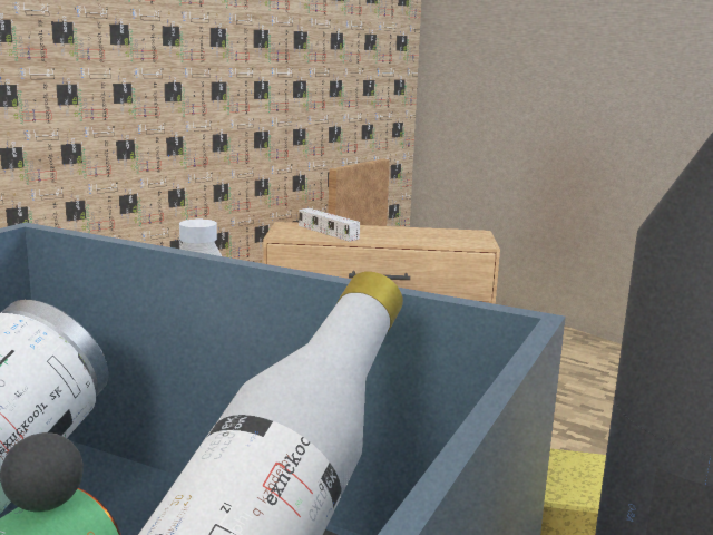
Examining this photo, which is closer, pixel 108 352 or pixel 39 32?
pixel 108 352

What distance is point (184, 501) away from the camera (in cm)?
27.5

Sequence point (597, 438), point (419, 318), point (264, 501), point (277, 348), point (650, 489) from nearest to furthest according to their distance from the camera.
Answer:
point (264, 501) < point (650, 489) < point (419, 318) < point (277, 348) < point (597, 438)

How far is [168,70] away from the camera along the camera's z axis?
2.753 metres

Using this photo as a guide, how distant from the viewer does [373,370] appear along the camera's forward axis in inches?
18.29

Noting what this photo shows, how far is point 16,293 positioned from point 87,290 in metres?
0.059

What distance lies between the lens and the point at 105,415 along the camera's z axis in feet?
1.892

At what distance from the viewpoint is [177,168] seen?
2.867 meters

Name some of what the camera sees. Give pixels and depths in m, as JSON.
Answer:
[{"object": "bottle", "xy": [287, 431], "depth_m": 0.297}, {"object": "ball", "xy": [41, 472], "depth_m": 0.383}]

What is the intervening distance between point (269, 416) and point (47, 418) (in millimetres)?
201

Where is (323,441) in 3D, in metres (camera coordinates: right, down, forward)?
(-0.013, 0.068, 0.303)

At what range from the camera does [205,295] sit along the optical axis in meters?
0.507

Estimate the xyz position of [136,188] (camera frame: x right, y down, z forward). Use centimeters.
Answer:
(-79.0, -28.2, 277.3)

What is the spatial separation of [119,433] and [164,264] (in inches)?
5.75

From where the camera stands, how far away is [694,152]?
8.894 feet

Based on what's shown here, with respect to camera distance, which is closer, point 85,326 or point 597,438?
point 85,326

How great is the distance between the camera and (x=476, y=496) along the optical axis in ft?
0.944

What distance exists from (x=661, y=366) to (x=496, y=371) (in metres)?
0.125
